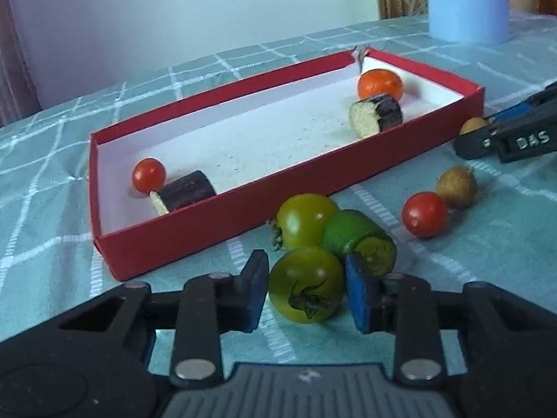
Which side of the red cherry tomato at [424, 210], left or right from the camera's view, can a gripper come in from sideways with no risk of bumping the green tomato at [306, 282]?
right
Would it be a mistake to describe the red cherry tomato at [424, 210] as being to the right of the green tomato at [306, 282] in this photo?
no
